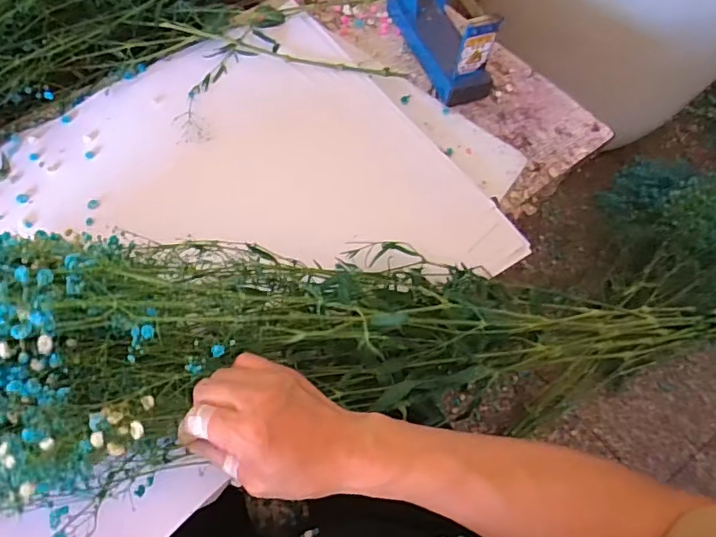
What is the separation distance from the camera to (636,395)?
1.257 meters

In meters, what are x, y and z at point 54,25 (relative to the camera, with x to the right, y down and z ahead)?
(-0.363, -0.290, 0.629)

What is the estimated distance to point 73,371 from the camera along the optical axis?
41.9 cm

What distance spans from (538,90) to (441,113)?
14.6 centimetres

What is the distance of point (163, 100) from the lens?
0.667 meters

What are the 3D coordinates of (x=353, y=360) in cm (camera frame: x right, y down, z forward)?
(-0.6, 8.5, 51.4)

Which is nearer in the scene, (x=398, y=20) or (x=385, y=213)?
(x=385, y=213)

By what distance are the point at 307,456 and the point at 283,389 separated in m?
0.047

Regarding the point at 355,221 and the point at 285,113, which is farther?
the point at 285,113

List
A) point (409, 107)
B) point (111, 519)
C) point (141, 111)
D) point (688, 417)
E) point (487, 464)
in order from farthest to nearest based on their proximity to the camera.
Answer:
point (688, 417)
point (409, 107)
point (141, 111)
point (111, 519)
point (487, 464)

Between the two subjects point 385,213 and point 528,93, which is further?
point 528,93

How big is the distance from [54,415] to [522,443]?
0.339 m

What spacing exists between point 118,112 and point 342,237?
325mm

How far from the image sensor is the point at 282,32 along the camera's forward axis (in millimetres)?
753

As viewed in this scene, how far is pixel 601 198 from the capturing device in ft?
4.926

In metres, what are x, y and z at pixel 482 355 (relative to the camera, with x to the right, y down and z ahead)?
(0.116, 0.082, 0.540)

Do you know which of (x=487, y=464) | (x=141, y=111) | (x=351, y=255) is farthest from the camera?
(x=141, y=111)

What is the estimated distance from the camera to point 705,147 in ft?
5.289

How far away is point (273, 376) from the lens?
1.316 ft

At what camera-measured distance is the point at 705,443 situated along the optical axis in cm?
121.2

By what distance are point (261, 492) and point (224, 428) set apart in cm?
5.5

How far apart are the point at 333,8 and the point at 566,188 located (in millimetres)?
980

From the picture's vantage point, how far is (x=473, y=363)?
535mm
